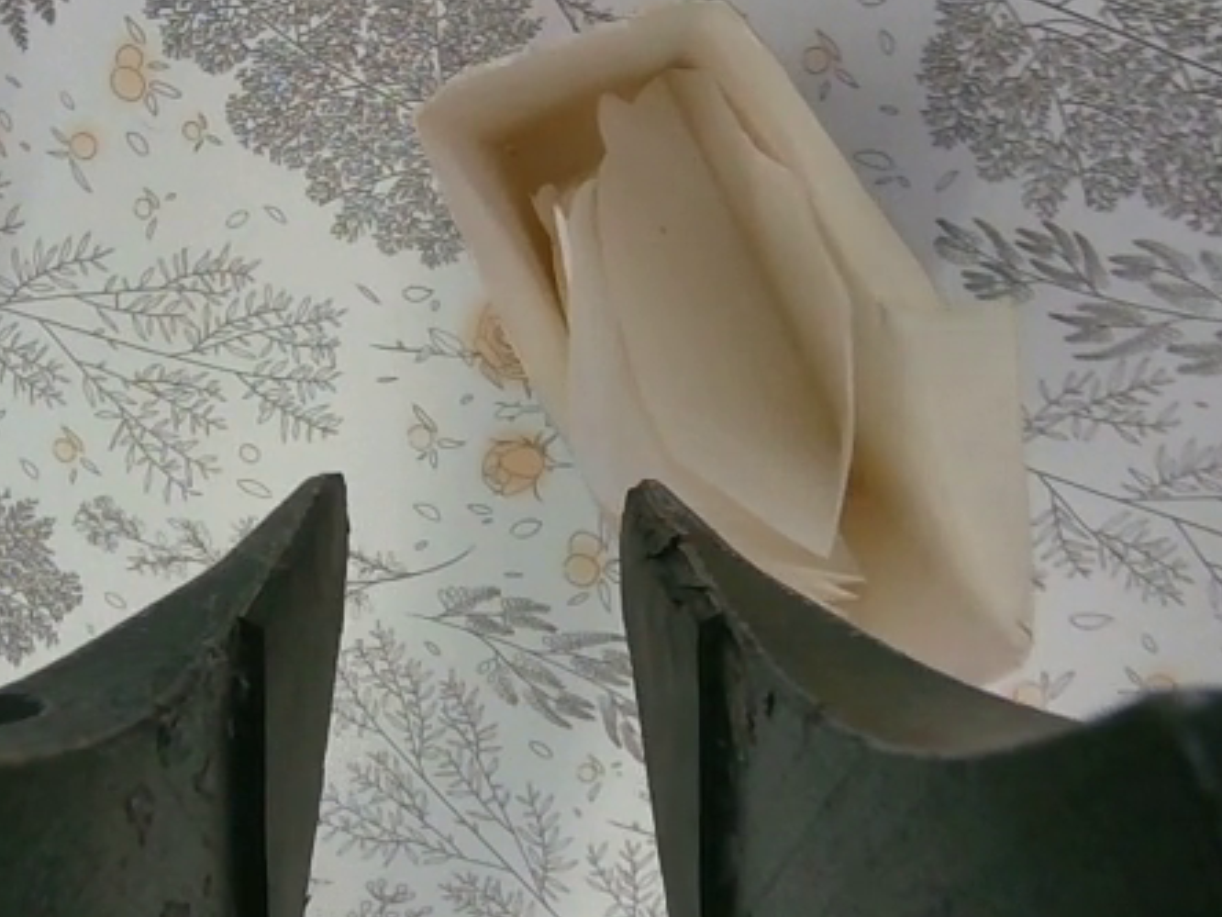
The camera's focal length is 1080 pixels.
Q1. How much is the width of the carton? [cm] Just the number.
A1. 7.1

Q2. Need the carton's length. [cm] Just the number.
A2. 14.3

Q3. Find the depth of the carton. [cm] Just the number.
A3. 20.5

